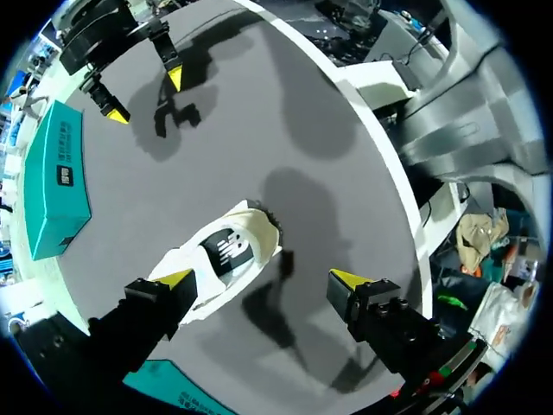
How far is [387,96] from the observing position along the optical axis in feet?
1.698

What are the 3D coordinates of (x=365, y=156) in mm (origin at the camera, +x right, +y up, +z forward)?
(170, 92, 289)

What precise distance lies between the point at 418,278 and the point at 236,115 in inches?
20.08

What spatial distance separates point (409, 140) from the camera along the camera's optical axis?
45.3cm

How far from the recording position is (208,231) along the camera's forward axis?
201 millimetres

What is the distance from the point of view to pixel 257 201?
284 mm

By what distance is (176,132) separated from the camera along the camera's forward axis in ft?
0.927

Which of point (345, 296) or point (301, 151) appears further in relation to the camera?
point (301, 151)

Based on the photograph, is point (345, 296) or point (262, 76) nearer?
point (345, 296)

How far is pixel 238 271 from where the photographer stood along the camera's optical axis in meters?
0.225

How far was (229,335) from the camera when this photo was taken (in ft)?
0.918

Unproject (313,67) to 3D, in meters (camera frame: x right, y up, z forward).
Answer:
(0.089, 0.291, 0.291)

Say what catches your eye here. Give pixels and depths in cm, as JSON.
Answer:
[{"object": "bench", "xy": [328, 147], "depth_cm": 28.8}, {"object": "shoe", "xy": [220, 258], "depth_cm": 24.4}]

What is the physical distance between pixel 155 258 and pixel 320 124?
1.255 ft

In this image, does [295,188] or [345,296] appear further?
[295,188]

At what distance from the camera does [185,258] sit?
208mm

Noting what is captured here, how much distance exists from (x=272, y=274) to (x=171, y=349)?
31.8cm

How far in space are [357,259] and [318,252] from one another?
76mm
